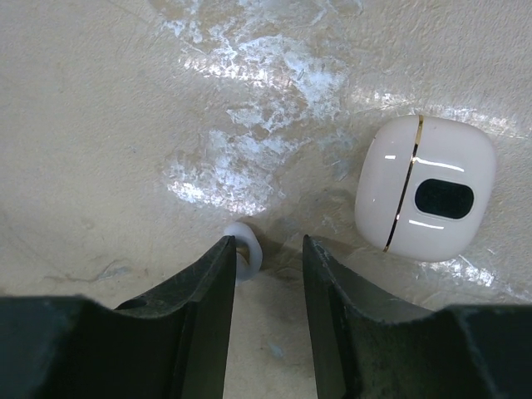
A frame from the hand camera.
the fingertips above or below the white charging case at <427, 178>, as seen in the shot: Below.
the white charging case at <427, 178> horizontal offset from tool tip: Right: 2.2 in.
